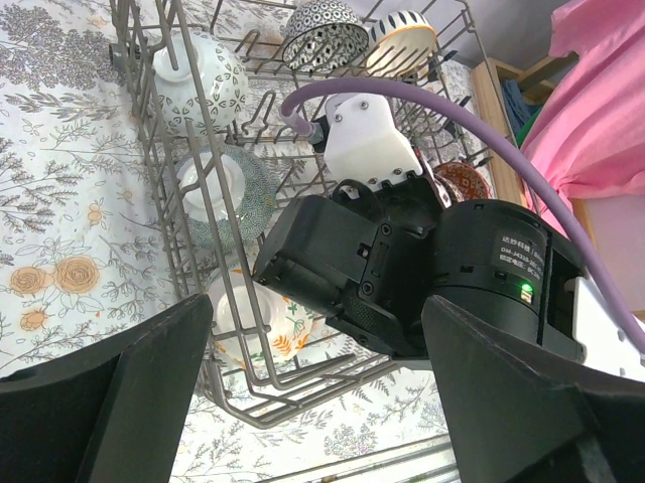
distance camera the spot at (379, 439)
52.0 centimeters

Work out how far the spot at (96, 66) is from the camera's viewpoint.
45.9 centimeters

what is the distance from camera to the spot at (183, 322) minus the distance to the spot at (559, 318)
-7.5 centimeters

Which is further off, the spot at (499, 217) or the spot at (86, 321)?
the spot at (86, 321)

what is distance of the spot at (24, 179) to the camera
39.6 centimeters

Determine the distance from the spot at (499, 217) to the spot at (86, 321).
39.5 centimeters

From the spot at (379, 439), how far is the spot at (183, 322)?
47.9 centimeters

